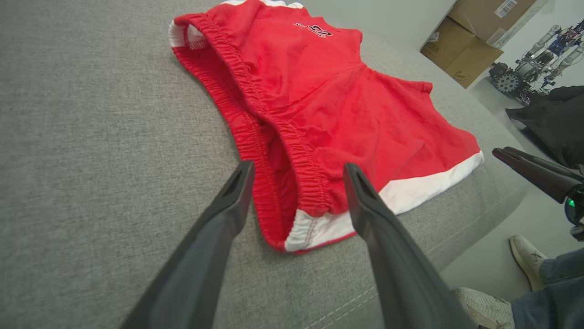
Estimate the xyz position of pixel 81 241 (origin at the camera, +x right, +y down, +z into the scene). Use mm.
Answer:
(-96, 38, 98)

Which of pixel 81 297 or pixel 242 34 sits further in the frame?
pixel 242 34

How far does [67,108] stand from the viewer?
0.410 ft

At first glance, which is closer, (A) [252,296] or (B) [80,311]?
(B) [80,311]

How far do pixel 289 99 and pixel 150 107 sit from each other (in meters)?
0.101

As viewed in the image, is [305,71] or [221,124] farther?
[305,71]

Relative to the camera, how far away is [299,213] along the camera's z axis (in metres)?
0.112

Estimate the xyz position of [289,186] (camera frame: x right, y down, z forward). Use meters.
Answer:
(-0.001, 0.019, 0.146)

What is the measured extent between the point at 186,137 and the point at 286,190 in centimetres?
7.3

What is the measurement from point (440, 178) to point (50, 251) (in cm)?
28.7

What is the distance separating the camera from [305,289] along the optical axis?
131mm

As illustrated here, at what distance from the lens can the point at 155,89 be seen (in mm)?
156

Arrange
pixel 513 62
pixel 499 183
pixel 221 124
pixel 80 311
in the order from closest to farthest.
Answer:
pixel 80 311 → pixel 221 124 → pixel 499 183 → pixel 513 62

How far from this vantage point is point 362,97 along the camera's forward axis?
226 millimetres

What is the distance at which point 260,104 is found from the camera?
0.159 meters

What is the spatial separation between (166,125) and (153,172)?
0.035 meters

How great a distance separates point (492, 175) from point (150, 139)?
399 millimetres

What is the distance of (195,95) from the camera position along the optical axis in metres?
0.166

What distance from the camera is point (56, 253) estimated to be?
0.300 feet

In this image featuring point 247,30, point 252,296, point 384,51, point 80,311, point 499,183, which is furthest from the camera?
point 384,51

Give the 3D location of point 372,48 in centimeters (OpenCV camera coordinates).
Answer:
(14.4, -19.4, 38.7)

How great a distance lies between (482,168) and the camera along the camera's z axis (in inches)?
11.35

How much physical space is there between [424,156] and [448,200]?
0.054 meters
